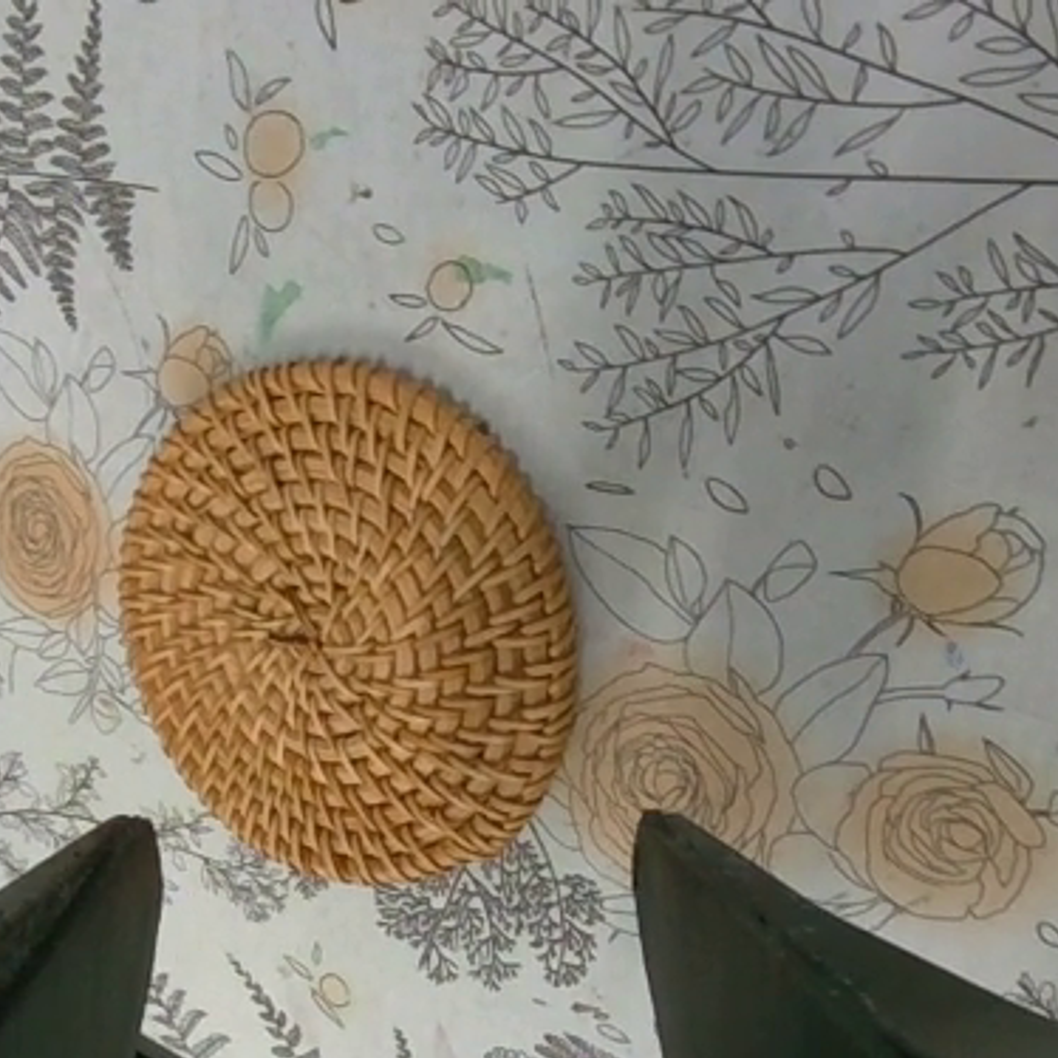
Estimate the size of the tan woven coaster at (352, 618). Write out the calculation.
Actual span ≈ 9.7 cm
Opposite edges: (347, 360), (347, 881)
Span in pixels = 881 - 360 = 521 px
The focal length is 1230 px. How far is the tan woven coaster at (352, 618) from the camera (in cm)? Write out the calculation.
Depth = focal length · actual span / span in pixels = 1230 · 9.7 / 521 = 22.9 cm
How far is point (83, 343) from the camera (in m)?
0.246
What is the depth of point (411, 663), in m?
0.215
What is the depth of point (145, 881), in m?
0.142
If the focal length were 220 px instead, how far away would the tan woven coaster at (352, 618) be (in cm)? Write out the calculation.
Depth = focal length · actual span / span in pixels = 220 · 9.7 / 521 = 4.1 cm
